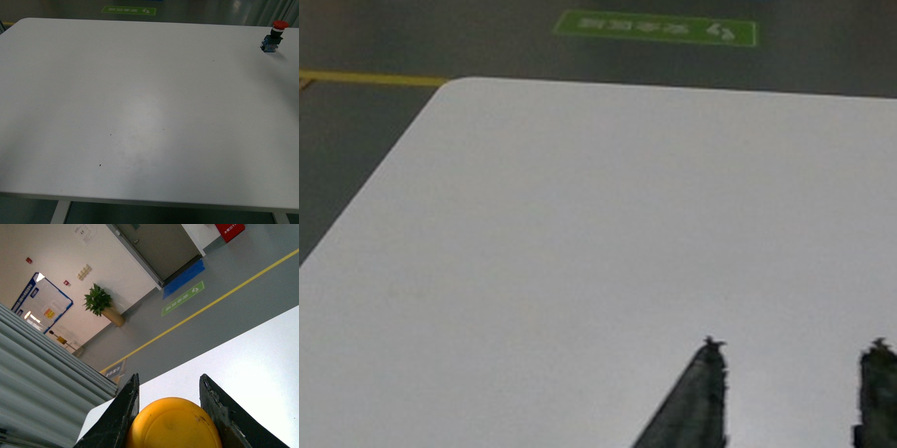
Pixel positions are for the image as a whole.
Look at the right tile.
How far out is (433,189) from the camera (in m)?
0.574

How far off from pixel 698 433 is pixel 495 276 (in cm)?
40.6

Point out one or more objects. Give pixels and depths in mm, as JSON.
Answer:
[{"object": "white table", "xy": [674, 200], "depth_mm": 548}]

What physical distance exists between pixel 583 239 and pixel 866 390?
1.340 feet

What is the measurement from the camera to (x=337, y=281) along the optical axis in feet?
1.582

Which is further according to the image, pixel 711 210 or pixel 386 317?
pixel 711 210

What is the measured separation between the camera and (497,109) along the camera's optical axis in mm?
684

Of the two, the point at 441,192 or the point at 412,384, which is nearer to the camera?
the point at 412,384

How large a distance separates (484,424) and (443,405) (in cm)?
2.5

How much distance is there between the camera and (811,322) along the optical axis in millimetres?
430

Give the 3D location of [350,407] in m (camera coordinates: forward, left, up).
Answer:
(0.393, 0.117, -0.088)

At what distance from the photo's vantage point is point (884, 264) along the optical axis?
18.67 inches

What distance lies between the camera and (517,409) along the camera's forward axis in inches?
15.16

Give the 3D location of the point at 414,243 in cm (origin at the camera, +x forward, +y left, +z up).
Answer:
(51.5, 11.5, -1.2)

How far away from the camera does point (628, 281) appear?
470mm

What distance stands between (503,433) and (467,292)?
0.117m

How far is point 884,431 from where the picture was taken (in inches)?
3.29

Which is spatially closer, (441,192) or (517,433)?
(517,433)
